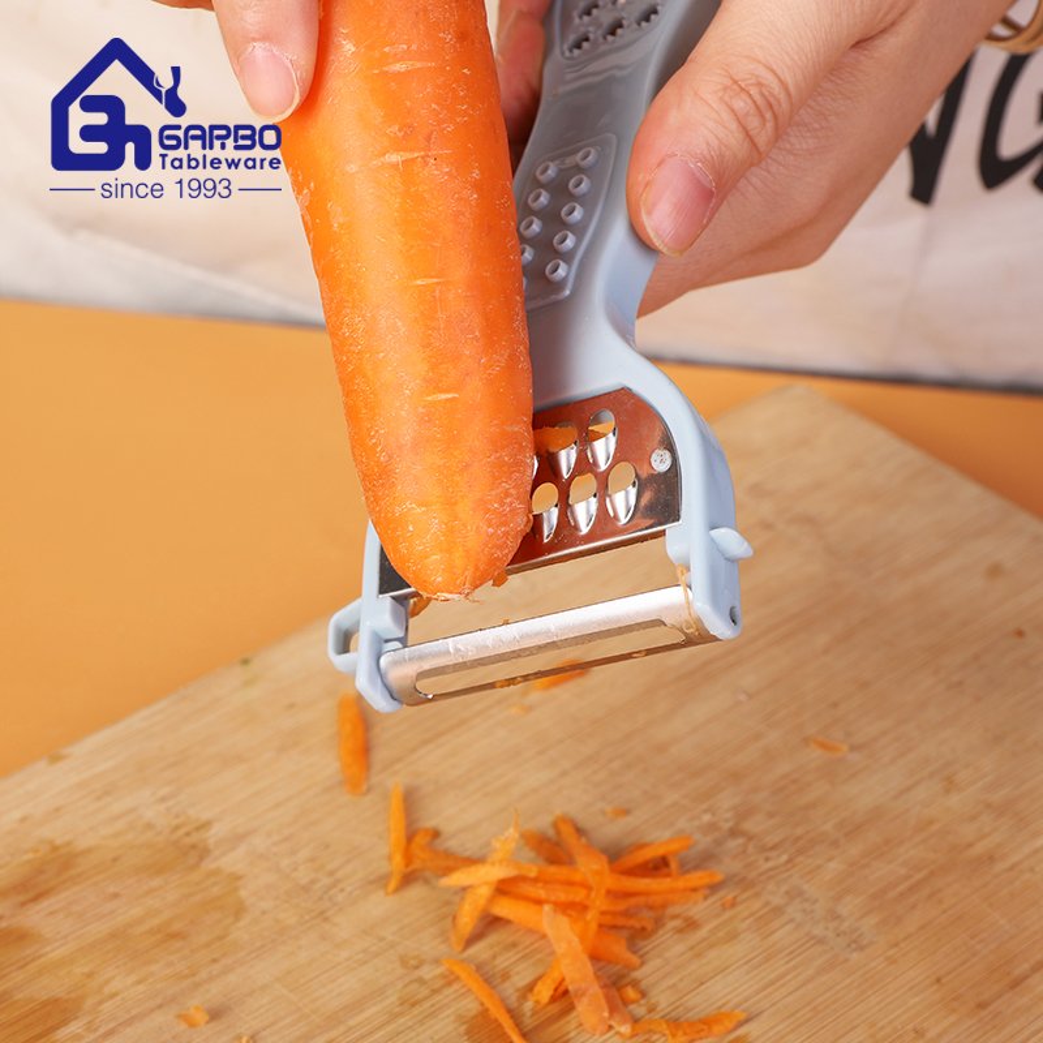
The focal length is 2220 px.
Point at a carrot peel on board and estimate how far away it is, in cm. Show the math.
Location: (481, 891)
Opposite edges: (453, 947), (516, 814)
Span in the image = sqrt((516 - 453)**2 + (947 - 814)**2) = 147 px
Physical span ~ 3.0 cm
Distance from the camera = focal length * physical span / span in the image = 2220 * 3.0 / 147 = 45.3 cm
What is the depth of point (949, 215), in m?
0.630
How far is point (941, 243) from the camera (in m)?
0.636
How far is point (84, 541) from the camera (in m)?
0.566
